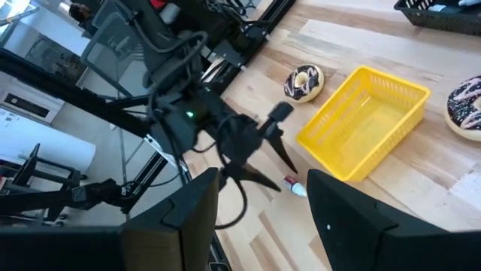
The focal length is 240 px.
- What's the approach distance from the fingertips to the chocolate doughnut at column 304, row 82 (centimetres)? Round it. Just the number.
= 39
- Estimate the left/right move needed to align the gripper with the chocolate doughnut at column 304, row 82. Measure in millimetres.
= 115 to the right
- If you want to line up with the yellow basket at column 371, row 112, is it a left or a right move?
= right
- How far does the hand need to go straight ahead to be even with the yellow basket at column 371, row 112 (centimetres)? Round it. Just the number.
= 28
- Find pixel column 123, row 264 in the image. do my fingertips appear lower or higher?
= higher
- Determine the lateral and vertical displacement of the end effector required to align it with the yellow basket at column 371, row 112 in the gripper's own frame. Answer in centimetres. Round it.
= 20 to the right and 4 down
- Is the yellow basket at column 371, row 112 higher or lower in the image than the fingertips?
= higher
